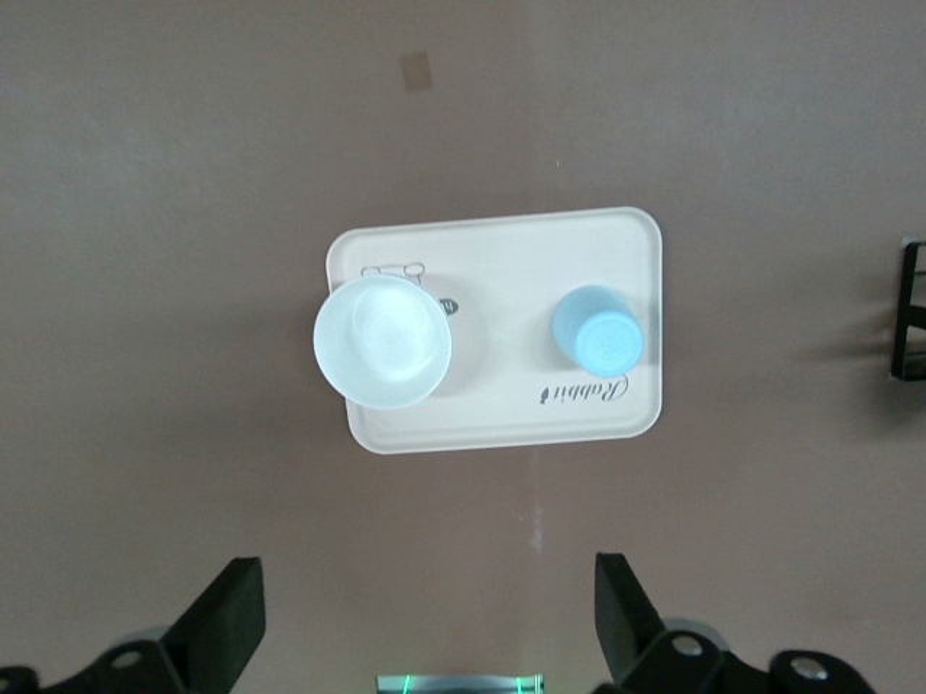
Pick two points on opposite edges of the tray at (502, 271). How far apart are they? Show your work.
Physical span ≈ 22.1 cm
Edges: (491, 219), (509, 445)
Apparent span = √((509 - 491)² + (445 - 219)²) = 227 px
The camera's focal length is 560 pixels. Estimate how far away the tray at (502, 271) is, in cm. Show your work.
Depth = focal length × physical span / apparent span = 560 × 22.1 / 227 = 54.5 cm
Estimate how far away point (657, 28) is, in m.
0.47
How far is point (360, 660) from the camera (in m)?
0.63
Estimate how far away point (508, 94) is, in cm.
48.1
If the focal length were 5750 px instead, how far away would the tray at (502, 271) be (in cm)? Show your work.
Depth = focal length × physical span / apparent span = 5750 × 22.1 / 227 = 559.8 cm
